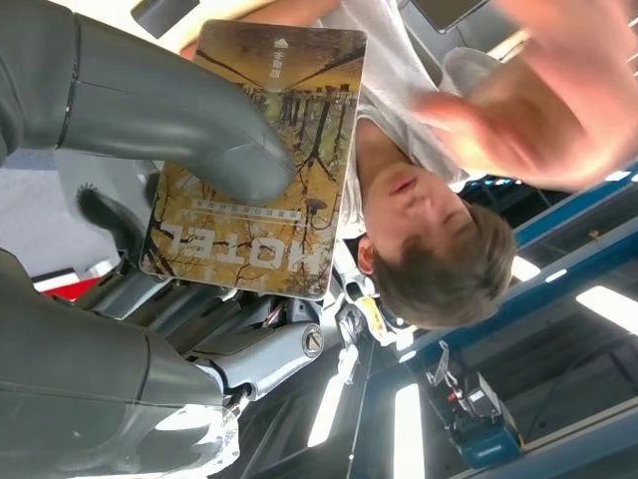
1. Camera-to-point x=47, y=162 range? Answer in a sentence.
Along the camera's viewing axis, point x=47, y=162 is 76.6 inches out.
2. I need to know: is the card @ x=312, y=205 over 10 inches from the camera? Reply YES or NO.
NO
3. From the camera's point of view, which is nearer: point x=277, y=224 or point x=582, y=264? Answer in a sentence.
In the comparison between point x=277, y=224 and point x=582, y=264, the closer to the camera is point x=277, y=224.
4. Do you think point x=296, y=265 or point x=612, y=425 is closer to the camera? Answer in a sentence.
Comparing how far point x=296, y=265 and point x=612, y=425 are from the camera, the nearer is point x=296, y=265.
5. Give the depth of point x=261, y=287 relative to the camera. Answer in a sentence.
Point x=261, y=287 appears at a camera distance of 4.7 inches.
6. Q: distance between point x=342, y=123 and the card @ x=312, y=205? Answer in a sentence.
As the crow flies, point x=342, y=123 to the card @ x=312, y=205 is 1.0 inches.
